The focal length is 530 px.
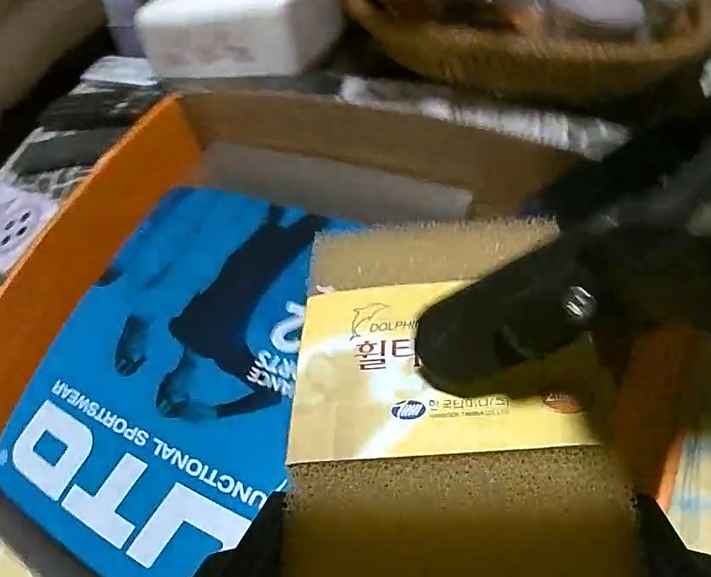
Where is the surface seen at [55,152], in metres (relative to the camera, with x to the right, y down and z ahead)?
(-0.304, -0.142, 0.466)

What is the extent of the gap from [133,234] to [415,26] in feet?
0.790

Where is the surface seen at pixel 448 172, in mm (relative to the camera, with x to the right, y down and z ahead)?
(46, -59, 266)

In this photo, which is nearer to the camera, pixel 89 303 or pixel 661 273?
pixel 661 273

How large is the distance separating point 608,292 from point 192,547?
6.62 inches

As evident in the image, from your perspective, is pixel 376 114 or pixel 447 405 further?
pixel 376 114

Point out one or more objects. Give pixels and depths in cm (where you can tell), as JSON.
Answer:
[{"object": "yellow sponge", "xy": [465, 541], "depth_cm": 9.3}, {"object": "blue sportswear package", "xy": [144, 394], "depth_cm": 21.7}, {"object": "white tissue box", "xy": [239, 22], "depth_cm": 40.5}, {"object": "gold paper band", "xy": [359, 425]}, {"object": "orange cardboard box", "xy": [57, 290], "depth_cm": 25.9}]

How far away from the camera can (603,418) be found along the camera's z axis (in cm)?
10.3

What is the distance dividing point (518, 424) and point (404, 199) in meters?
0.175

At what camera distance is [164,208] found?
287mm

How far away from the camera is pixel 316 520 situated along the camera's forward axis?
0.101 metres

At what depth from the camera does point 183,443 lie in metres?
0.201

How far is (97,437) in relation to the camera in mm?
209

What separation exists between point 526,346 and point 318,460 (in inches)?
1.94

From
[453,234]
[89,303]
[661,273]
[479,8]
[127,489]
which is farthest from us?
[479,8]

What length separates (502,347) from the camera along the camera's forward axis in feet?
0.323

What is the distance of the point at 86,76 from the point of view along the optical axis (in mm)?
554

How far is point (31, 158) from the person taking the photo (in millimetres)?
473
